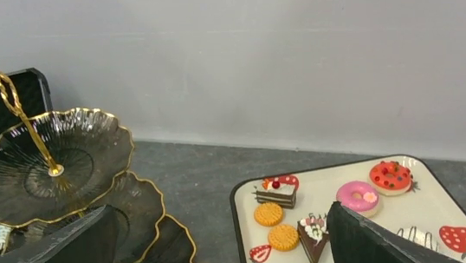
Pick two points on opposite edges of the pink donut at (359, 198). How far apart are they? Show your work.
Real span ≈ 6.5 cm
Opposite edges: (340, 186), (377, 205)
Span in pixels = sqrt((377 - 340)^2 + (205 - 186)^2) = 42 px
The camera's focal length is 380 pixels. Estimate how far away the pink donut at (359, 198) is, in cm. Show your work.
Distance from the camera = focal length * real span / span in pixels = 380 * 6.5 / 42 = 58.8 cm
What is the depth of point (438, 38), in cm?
58.3
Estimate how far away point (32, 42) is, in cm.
79.4
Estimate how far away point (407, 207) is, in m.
0.605
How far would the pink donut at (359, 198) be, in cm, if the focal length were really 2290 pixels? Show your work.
Distance from the camera = focal length * real span / span in pixels = 2290 * 6.5 / 42 = 354.4 cm
